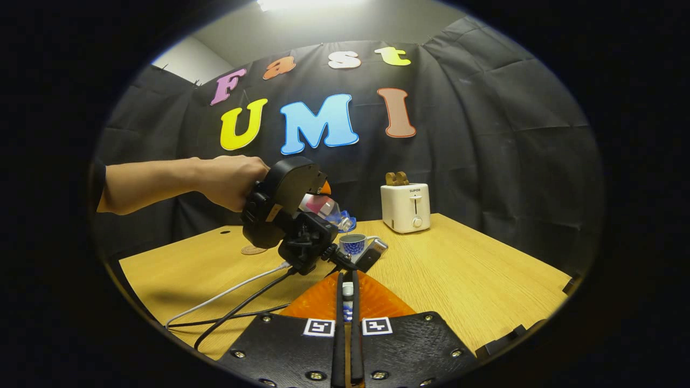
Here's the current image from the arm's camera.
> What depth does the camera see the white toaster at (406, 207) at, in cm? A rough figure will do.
51 centimetres.
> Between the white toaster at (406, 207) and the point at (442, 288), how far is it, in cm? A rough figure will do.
Roughly 33 centimetres in a straight line.
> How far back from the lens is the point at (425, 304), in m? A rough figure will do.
It's about 0.19 metres away.
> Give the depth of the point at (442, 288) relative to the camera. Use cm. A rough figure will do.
The camera is 22 centimetres from the point at (442, 288).
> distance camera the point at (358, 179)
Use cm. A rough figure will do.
The depth is 74 centimetres.
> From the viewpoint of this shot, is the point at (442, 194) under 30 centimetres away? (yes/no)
No
